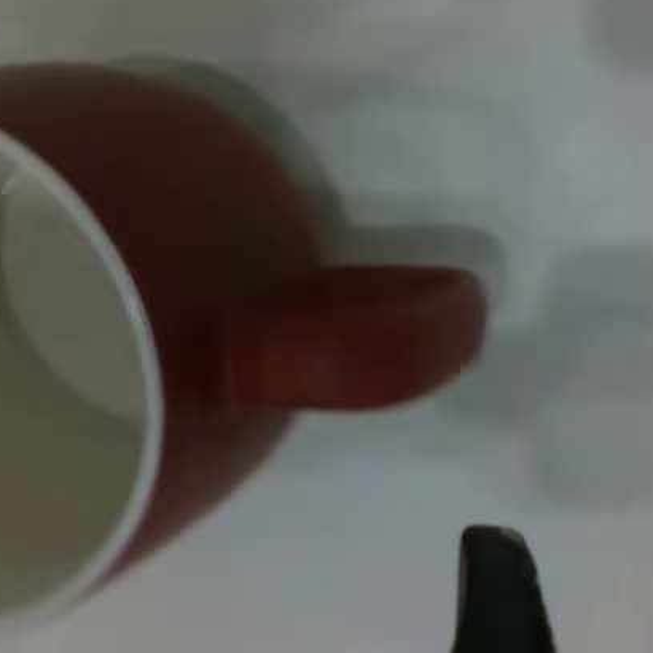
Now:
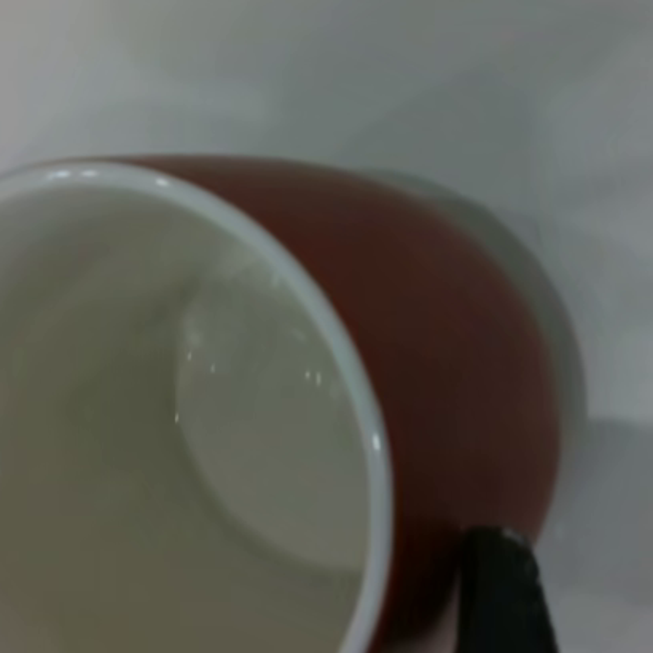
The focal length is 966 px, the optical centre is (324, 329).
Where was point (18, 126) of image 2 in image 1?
out of view
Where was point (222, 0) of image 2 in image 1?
out of view
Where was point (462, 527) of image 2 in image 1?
on the gripper
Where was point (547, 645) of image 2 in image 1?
on the gripper
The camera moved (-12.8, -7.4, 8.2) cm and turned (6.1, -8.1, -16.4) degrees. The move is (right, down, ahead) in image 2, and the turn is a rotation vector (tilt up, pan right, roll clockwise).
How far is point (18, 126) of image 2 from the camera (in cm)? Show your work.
Same point in image 1: out of view, so can't triangulate
Depth ~ 20.6 cm
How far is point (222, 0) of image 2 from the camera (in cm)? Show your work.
Same point in image 1: out of view, so can't triangulate
Depth ~ 18.7 cm
